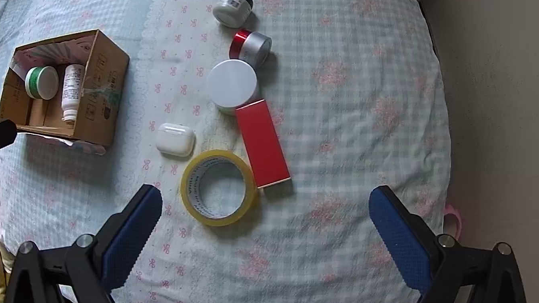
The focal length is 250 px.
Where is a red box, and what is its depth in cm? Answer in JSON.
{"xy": [266, 159], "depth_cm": 29.2}
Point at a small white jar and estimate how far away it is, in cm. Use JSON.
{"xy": [233, 6], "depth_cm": 33.9}
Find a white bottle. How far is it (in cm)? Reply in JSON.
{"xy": [73, 80], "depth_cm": 34.2}
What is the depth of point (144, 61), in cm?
38.4
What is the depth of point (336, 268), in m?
0.275
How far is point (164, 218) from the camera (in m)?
0.315
